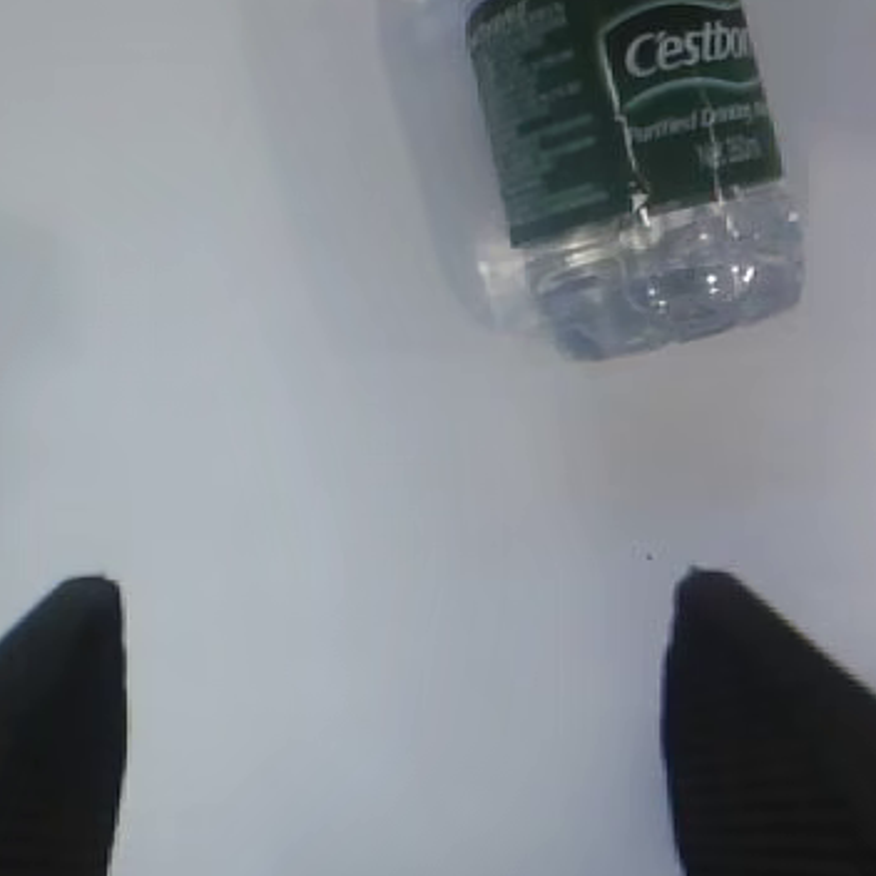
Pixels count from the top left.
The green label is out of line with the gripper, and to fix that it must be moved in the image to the left.
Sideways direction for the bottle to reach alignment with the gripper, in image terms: left.
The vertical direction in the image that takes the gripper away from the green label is down.
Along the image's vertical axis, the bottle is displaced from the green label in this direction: down.
